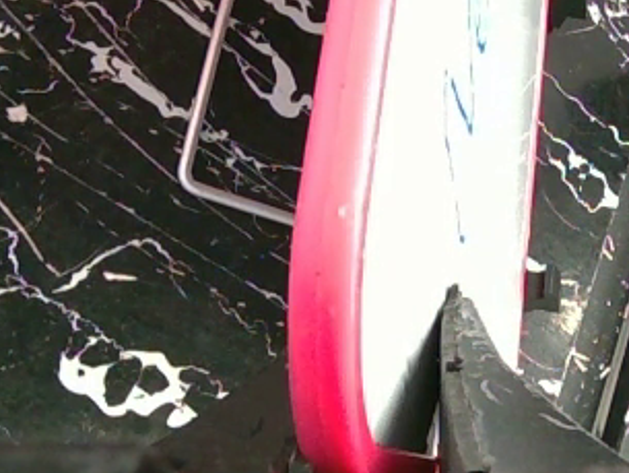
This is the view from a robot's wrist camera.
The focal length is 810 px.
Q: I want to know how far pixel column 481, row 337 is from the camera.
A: Approximately 12 centimetres
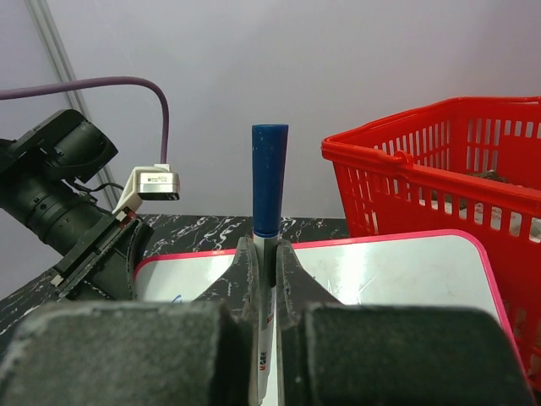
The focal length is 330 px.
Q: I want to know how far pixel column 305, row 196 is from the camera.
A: Approximately 77 centimetres
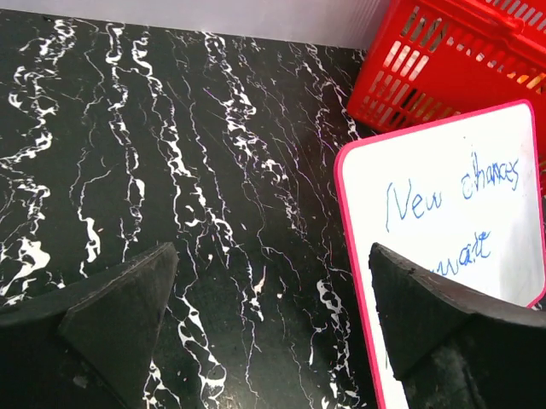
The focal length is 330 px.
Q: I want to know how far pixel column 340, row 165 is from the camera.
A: Approximately 27 centimetres
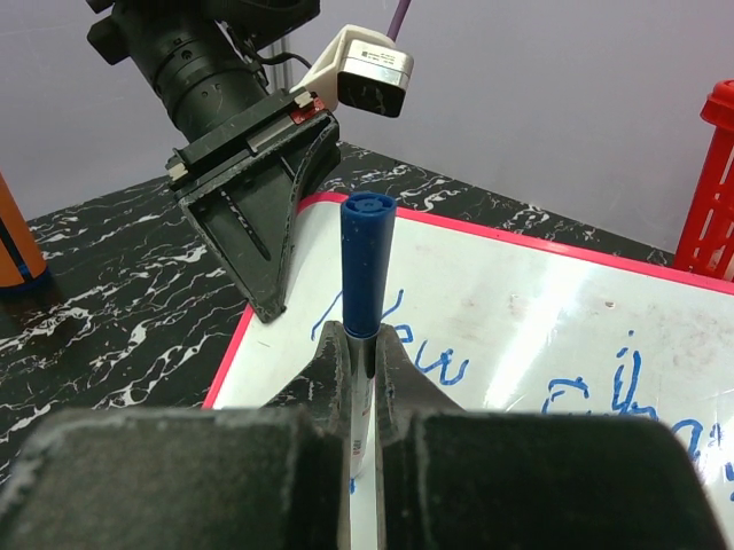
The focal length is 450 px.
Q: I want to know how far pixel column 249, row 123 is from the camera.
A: Approximately 24 centimetres
